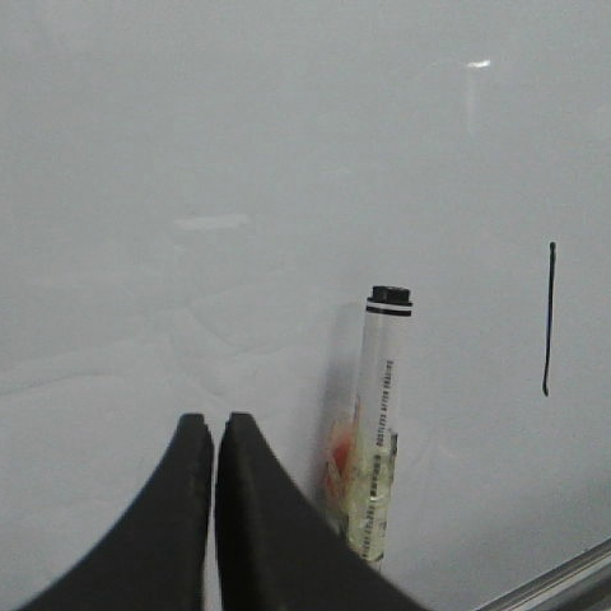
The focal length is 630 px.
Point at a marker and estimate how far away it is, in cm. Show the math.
Location: (388, 308)
Edge pixels: (355, 423), (394, 428)
Size in pixels = √((394 − 355)² + (428 − 423)²) = 39 px
Physical size ≈ 1.3 cm
Distance from the camera = focal length × physical size / size in pixels = 630 × 1.3 / 39 = 21.0 cm
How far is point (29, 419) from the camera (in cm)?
17.5
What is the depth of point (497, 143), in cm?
25.0
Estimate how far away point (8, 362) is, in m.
0.169
